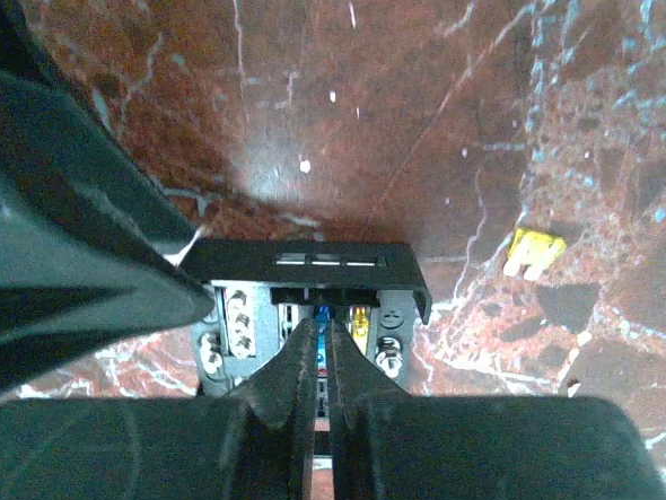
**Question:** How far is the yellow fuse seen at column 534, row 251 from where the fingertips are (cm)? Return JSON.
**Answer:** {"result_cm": 9.0}

